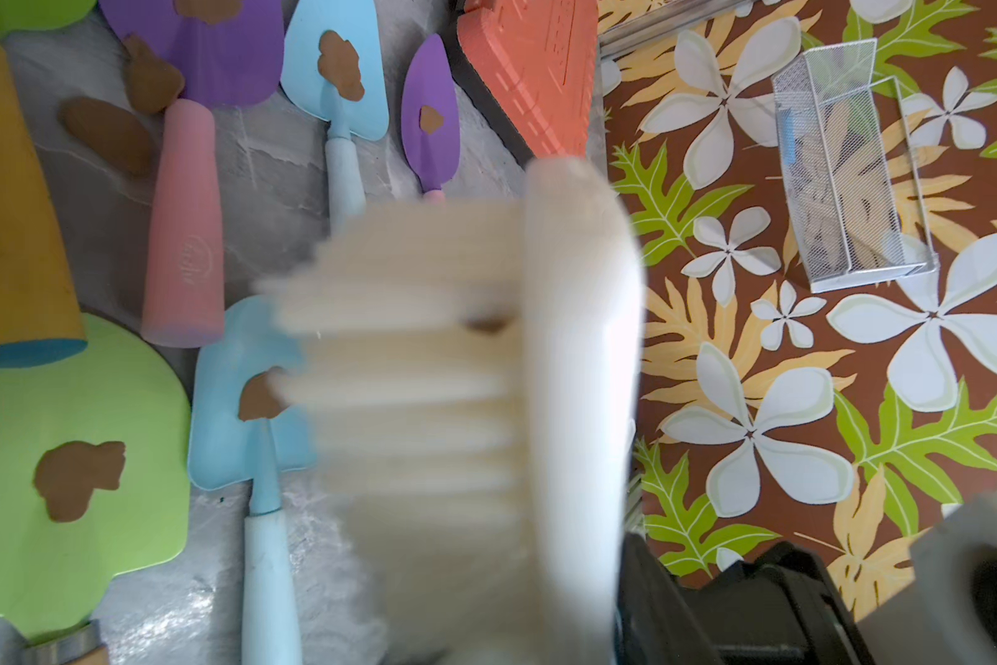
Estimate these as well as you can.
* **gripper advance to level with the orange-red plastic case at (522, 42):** 36.6 cm
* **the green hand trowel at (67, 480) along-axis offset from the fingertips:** 5.1 cm
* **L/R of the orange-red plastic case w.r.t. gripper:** left
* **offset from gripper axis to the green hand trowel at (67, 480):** left by 17.6 cm; down by 2.9 cm
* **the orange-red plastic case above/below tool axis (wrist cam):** up by 12.9 cm
